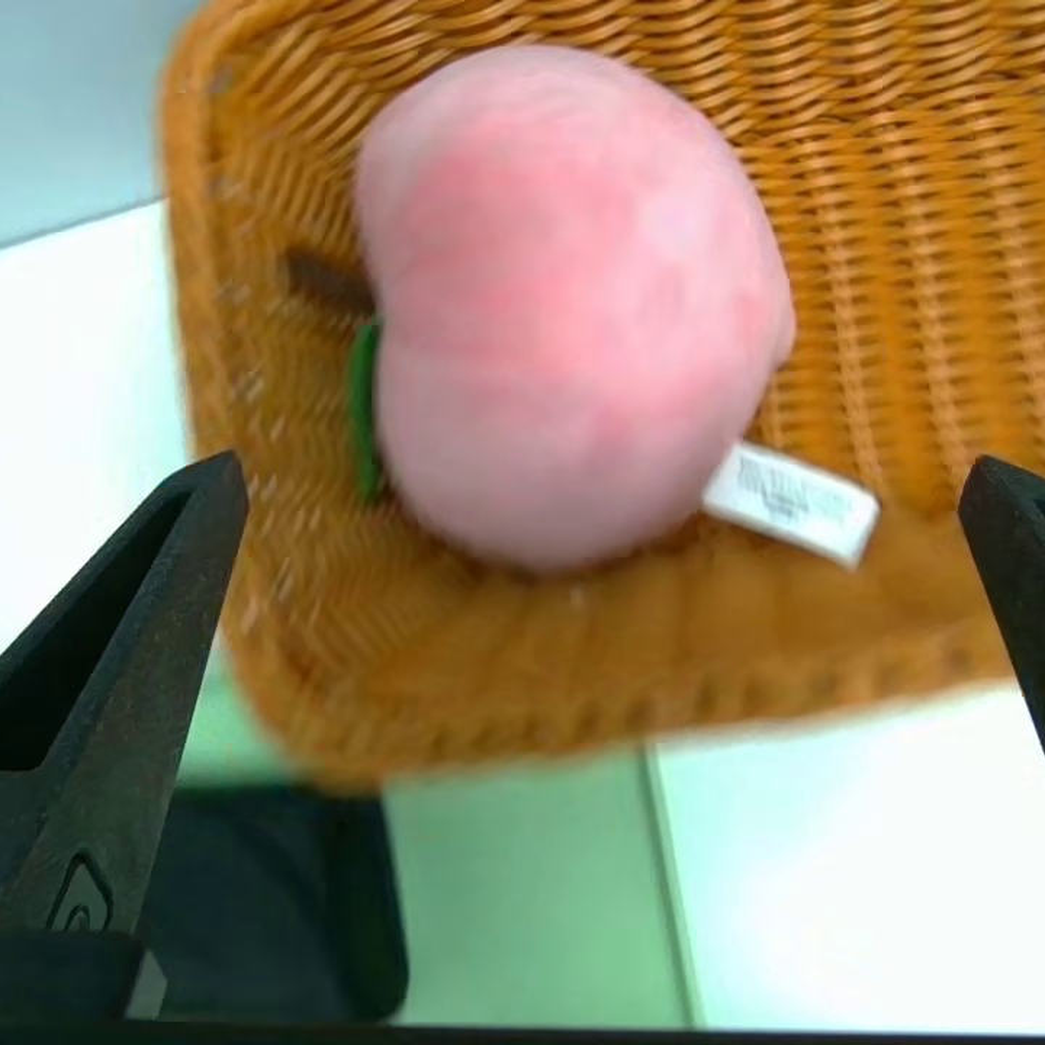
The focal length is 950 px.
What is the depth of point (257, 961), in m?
0.259
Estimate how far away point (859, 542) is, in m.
0.236
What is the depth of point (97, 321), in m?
0.337
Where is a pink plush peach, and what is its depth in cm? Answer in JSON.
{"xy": [571, 304], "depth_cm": 19.5}
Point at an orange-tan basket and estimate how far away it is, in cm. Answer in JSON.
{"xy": [1032, 263], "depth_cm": 25.7}
